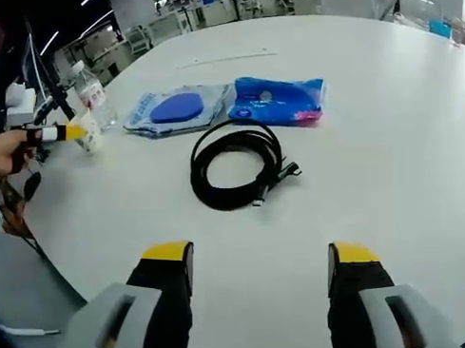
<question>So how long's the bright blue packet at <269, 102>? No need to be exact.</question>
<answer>Roughly 5 in at its longest.</answer>
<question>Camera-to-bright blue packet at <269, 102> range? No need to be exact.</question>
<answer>11 in or so.</answer>
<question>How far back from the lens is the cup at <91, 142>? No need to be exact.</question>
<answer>I'd say 11 in.</answer>
